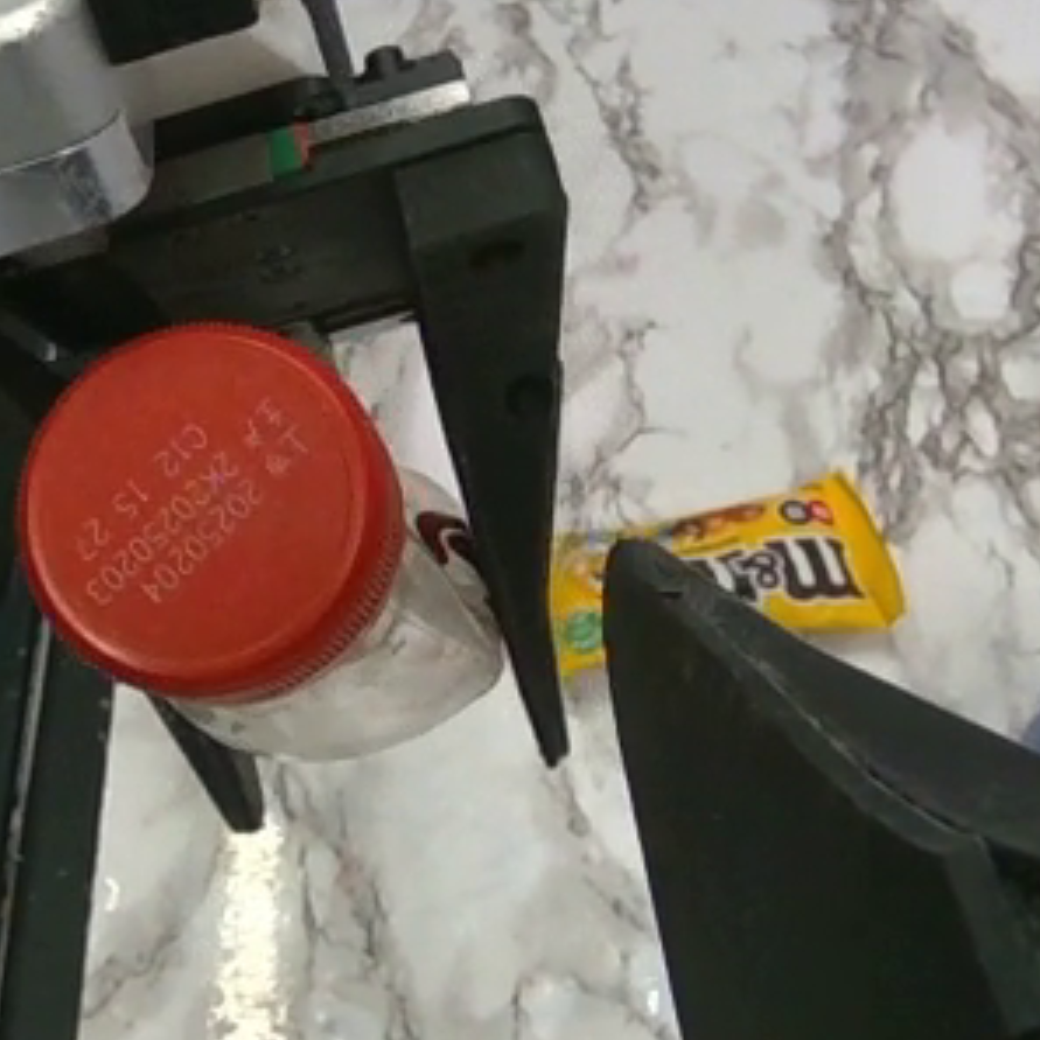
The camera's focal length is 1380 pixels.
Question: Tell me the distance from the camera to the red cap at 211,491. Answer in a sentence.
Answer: From the viewpoint of this photo, the red cap at 211,491 is 13.9 cm away.

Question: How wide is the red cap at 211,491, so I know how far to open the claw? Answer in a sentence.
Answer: Width-wise, the red cap at 211,491 comes in at 3.9 cm.

